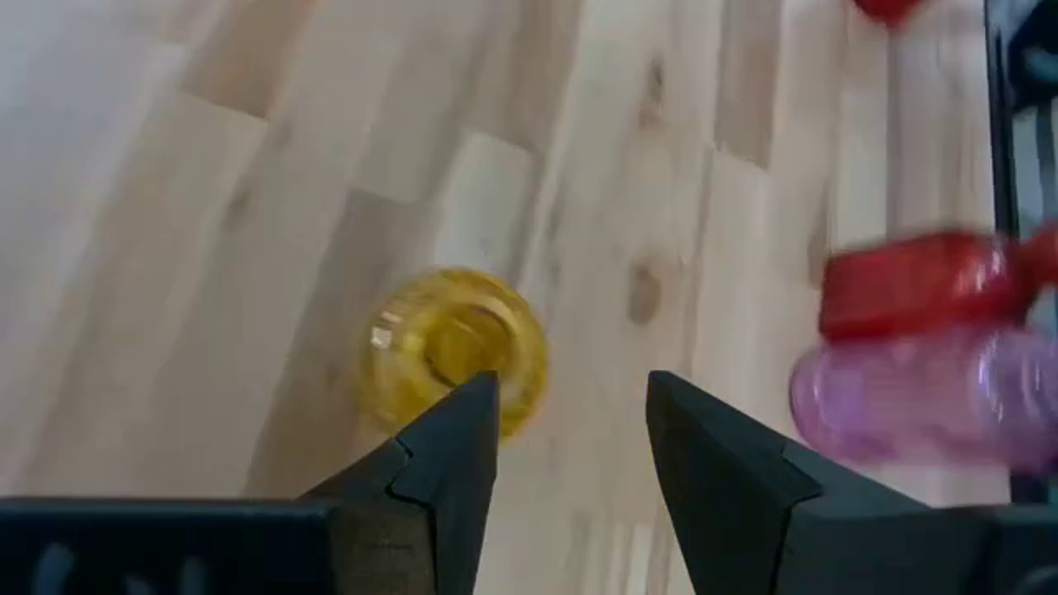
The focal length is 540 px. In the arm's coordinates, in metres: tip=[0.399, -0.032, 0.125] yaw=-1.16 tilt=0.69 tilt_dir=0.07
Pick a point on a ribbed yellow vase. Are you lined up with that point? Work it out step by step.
Ribbed yellow vase: pixel (453, 329)
Where the gripper would land if it went straight down: (524, 415)
Gap right in the image: about -0.022 m
Gap up in the image: about 0.022 m
Image right, in the arm's axes = (cos(yaw), sin(yaw)) = (cos(-1.16), sin(-1.16)) = (0.399, -0.917)
Image up, in the arm's axes = (-sin(yaw), cos(yaw)) = (0.917, 0.399)
Move = gap right * image right + gap up * image up = -0.022 * (0.399, -0.917) + 0.022 * (0.917, 0.399) = (0.011, 0.029) m
Target = tip + move = (0.399, -0.032) + (0.011, 0.029) = (0.410, -0.003) m
Distance to move = sqrt(0.011^2 + 0.029^2) = 0.031 m
Lined up (within 0.02 m)? 0.031 >= 0.02, so no
